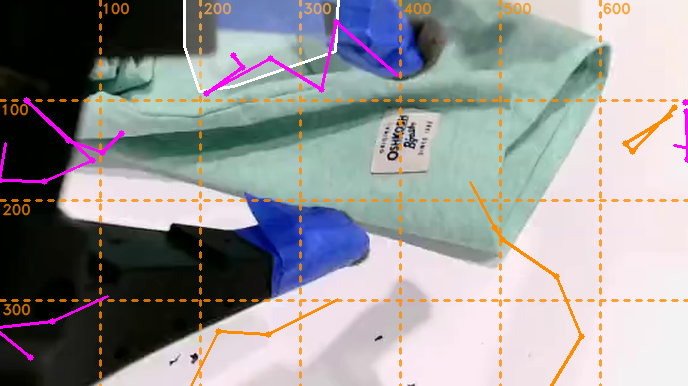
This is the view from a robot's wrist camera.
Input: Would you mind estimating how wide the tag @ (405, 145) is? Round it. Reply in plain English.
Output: 2 cm wide.
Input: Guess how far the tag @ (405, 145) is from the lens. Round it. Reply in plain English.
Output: Roughly 17 cm.
